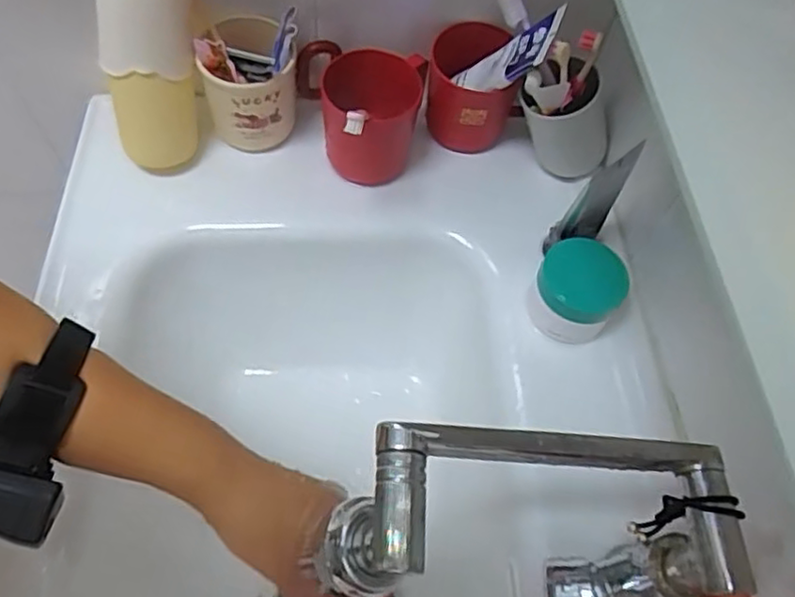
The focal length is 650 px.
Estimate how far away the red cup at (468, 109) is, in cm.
63.1
